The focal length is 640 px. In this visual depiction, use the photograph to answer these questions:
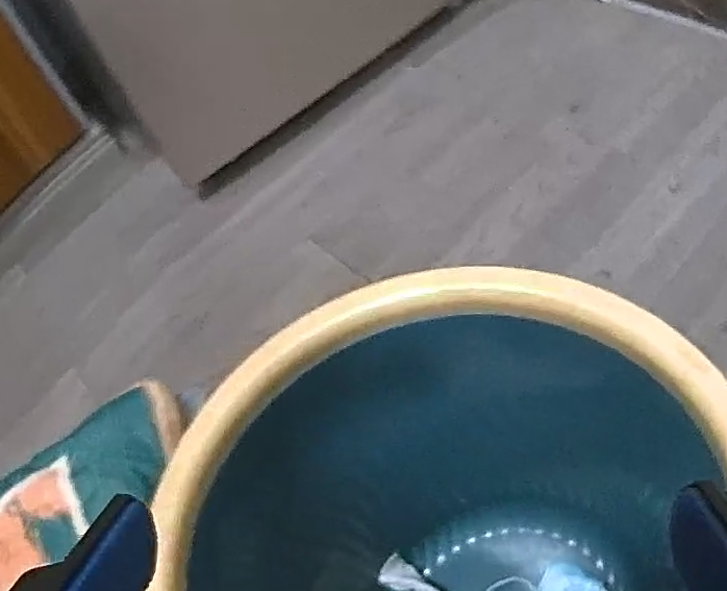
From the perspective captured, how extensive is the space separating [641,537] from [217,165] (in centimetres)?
66.9

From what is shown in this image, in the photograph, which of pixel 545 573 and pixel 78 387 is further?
pixel 78 387

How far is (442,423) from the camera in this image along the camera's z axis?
0.348m

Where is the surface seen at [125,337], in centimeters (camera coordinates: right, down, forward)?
(-28.7, 4.8, 73.5)

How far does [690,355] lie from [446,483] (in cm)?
21.4

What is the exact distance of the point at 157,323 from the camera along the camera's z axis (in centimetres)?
72.9

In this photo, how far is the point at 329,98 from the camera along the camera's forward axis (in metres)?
0.891

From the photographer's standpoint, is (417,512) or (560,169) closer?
(417,512)

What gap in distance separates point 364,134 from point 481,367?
1.835 ft

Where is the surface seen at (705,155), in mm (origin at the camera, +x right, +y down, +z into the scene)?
(375, -158, 626)

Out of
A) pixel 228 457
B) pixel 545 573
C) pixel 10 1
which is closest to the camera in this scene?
pixel 228 457

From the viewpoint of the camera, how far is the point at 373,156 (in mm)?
782

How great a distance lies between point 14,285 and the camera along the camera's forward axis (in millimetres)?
885

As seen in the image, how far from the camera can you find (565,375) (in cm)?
29.2

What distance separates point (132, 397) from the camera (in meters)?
0.368

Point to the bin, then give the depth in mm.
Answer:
[310,350], 299 mm

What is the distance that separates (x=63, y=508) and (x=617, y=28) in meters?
0.874

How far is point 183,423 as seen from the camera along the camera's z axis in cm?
36.8
